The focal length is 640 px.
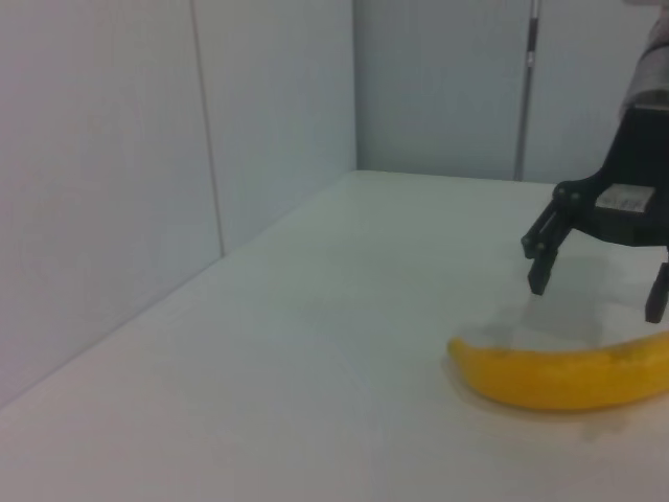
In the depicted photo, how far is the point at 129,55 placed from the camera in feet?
1.631

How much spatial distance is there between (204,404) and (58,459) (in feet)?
0.313

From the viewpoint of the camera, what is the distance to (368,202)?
31.89 inches

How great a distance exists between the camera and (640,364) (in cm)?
40.4

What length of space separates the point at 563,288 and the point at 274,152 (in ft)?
1.131

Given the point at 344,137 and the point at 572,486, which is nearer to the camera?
the point at 572,486

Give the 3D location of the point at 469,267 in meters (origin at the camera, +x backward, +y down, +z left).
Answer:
(-0.615, 0.013, -0.137)

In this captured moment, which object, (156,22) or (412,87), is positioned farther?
(412,87)

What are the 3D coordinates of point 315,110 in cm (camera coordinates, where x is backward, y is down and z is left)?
(-79.3, -17.9, 1.5)

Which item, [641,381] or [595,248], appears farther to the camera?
[595,248]

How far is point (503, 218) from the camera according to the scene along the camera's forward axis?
72.7cm

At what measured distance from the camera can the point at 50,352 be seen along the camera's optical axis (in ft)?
1.579

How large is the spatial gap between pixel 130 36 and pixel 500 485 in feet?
1.346

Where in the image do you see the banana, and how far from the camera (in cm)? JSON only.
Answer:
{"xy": [554, 379], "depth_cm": 40.0}

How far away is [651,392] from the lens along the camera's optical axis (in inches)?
16.13

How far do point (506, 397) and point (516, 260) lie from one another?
0.763ft

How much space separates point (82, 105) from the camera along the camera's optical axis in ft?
1.525

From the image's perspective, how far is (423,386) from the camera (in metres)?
0.444
